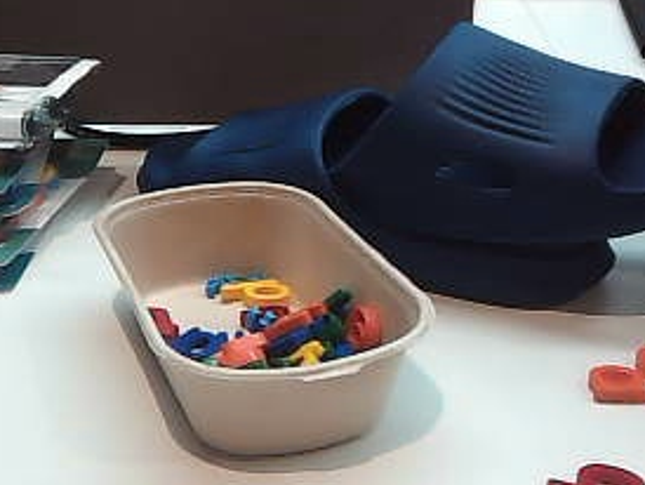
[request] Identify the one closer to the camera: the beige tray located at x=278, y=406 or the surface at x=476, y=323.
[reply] the beige tray located at x=278, y=406
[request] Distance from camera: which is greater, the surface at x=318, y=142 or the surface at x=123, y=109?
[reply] the surface at x=123, y=109
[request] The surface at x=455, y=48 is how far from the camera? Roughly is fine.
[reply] 53 cm
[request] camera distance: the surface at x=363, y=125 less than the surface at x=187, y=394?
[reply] nope
